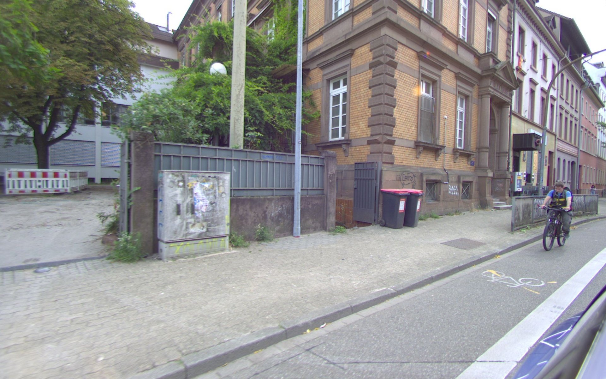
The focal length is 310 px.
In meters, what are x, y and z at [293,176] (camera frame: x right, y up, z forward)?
(-0.12, 0.20, 7.17)

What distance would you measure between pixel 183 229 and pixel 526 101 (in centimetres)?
2148

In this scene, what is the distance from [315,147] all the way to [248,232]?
268 inches

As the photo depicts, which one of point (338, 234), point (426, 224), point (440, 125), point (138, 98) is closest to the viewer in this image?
point (138, 98)

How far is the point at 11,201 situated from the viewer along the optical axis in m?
9.78

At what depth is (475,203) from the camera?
13.5 metres

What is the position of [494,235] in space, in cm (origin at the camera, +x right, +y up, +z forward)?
(531, -129, 851)

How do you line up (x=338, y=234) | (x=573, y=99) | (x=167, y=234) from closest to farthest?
(x=167, y=234) < (x=338, y=234) < (x=573, y=99)

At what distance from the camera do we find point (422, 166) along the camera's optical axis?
436 inches

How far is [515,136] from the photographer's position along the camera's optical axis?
17.6 meters

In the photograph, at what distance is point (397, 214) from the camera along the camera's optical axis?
8748mm

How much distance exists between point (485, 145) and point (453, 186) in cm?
357

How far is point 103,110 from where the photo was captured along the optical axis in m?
5.19

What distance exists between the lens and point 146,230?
5.07m

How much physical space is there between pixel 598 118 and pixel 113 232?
170 ft

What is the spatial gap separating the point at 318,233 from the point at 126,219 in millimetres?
4114

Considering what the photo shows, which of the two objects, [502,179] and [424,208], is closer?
[424,208]

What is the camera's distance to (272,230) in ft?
22.0

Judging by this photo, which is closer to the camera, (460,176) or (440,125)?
(440,125)

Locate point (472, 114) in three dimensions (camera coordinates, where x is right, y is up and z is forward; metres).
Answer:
(7.61, 3.02, 13.74)

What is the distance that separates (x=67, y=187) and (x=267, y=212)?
1217 centimetres

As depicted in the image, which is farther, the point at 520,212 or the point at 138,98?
the point at 520,212

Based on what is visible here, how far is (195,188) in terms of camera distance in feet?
17.1
